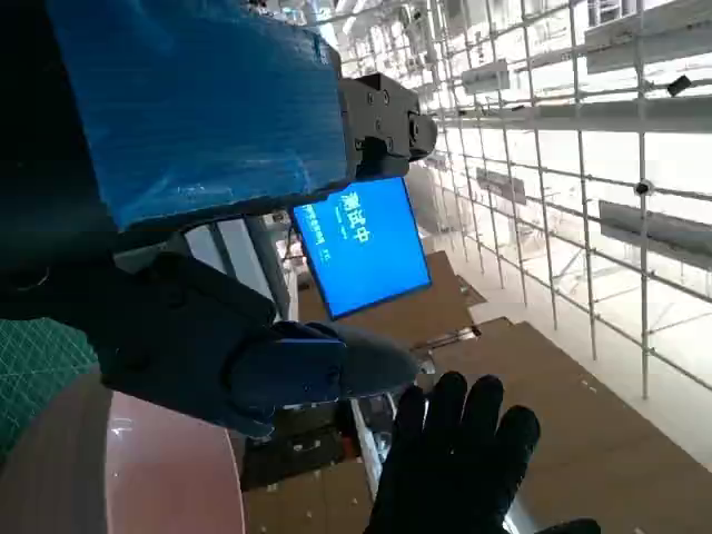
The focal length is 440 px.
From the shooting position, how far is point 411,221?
1287mm

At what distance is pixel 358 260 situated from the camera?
1299 mm

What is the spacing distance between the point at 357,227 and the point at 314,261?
16.2 centimetres

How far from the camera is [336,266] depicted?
50.99 inches

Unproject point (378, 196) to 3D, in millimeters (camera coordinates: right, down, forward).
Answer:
(70, -211, 1256)

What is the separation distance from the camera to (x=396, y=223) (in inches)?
50.50

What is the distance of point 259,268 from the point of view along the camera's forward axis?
1.16m

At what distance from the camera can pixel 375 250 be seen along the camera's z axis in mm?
1297

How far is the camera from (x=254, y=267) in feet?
3.68

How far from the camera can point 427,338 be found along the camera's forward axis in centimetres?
349.2

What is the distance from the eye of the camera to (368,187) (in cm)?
124.6

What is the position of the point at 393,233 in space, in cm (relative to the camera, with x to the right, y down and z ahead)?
(11.4, -10.8, 128.9)

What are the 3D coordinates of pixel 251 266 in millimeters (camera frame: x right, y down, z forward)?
(-262, -9, 1117)
